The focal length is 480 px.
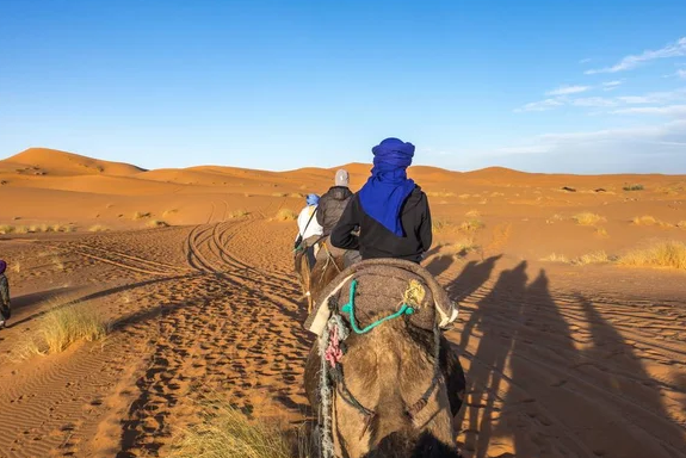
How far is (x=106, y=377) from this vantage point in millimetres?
6175

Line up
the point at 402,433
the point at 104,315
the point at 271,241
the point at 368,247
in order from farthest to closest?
the point at 271,241
the point at 104,315
the point at 368,247
the point at 402,433

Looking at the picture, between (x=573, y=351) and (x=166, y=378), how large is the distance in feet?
17.5

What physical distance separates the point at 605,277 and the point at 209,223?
982 inches

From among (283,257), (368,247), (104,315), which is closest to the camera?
(368,247)

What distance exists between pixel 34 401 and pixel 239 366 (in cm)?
242

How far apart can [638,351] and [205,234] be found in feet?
73.1

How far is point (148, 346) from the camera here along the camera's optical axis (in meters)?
7.27

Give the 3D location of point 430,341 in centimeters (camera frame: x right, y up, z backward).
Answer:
(48, -62, -263)

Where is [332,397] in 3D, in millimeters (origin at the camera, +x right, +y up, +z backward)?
(-58, -912, -2591)

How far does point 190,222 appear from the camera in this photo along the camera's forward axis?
1419 inches

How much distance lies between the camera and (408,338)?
2.54m

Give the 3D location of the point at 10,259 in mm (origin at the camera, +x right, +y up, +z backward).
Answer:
(-11347, -1037, -16233)

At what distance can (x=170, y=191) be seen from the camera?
5995 cm

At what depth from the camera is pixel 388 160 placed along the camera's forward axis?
329 centimetres

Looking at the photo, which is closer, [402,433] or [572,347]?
[402,433]

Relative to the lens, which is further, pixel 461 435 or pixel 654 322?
pixel 654 322

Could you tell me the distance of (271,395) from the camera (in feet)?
17.0

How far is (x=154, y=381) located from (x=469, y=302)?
6.70m

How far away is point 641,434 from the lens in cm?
415

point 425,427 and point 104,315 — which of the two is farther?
point 104,315

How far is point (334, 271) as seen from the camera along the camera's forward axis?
19.7 feet

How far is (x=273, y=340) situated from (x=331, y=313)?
4899 millimetres
